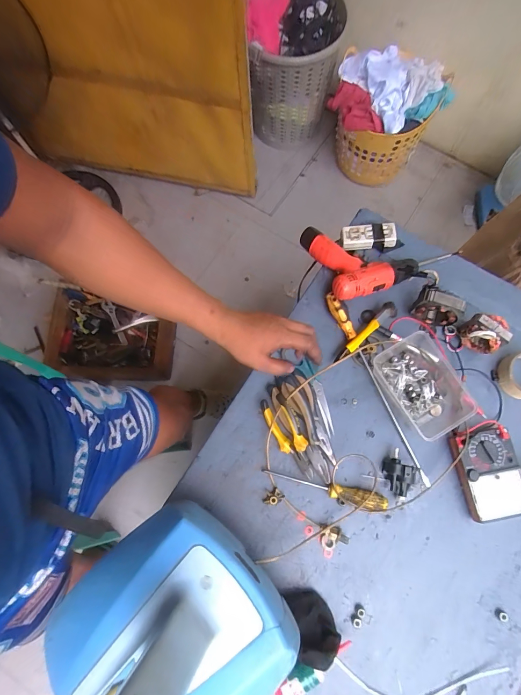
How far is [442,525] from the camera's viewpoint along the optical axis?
585mm

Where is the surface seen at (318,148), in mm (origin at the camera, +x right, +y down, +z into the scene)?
(261, -876, 1601)

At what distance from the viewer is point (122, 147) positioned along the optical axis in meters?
1.536

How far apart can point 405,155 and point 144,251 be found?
139.2 centimetres

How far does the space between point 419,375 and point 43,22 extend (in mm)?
1508

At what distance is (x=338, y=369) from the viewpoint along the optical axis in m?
0.677

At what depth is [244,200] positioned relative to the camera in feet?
5.346

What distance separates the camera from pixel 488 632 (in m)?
0.535

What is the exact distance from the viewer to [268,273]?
157.5 cm

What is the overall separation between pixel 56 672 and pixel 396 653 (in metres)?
0.517

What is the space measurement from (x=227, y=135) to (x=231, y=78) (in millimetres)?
192

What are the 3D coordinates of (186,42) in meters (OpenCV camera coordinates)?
(-0.221, -0.911, 1.119)

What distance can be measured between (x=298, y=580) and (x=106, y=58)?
5.275 feet

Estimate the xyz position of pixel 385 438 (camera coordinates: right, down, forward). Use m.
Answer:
(0.233, 0.171, 0.625)

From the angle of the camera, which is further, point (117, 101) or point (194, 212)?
point (194, 212)

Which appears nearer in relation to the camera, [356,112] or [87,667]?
[87,667]

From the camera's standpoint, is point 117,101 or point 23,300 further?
point 23,300

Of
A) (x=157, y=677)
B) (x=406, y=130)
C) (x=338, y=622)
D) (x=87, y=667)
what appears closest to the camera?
(x=157, y=677)

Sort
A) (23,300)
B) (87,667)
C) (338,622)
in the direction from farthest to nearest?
1. (23,300)
2. (338,622)
3. (87,667)

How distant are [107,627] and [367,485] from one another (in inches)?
17.99

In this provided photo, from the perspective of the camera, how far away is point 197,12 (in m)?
1.039

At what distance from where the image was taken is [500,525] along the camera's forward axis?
0.573 metres

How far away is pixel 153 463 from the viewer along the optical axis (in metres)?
1.277
